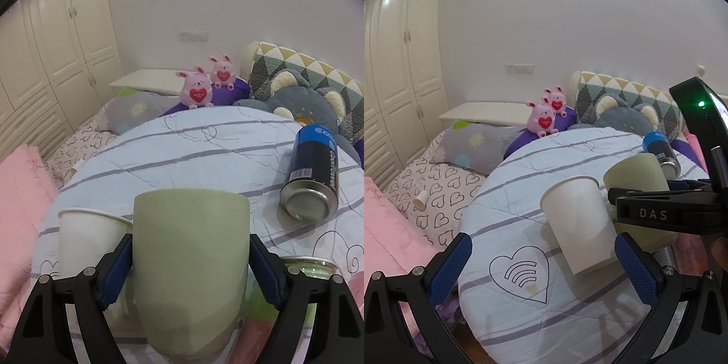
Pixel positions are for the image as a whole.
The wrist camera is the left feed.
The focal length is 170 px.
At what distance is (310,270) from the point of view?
0.077m

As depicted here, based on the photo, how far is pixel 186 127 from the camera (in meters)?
0.266

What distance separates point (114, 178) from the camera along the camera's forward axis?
215 mm

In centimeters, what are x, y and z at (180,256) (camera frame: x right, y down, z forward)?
(-0.1, 3.6, 7.7)

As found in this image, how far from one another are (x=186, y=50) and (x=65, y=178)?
1.200 metres

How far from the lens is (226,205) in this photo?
0.085 meters

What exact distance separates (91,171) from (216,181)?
0.178 m

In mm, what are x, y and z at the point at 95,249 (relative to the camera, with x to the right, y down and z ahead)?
(-62, 46, 104)

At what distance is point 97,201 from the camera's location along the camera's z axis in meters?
0.197

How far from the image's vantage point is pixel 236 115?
27.8 centimetres

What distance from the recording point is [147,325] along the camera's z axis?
7.9 centimetres

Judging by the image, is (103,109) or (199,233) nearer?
(199,233)

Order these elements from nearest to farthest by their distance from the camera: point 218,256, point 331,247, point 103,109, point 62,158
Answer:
point 218,256, point 331,247, point 62,158, point 103,109

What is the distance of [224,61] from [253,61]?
198mm

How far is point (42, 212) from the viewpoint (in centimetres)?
47.4

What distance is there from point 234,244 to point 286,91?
2.480ft

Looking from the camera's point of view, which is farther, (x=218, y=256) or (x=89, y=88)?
(x=89, y=88)
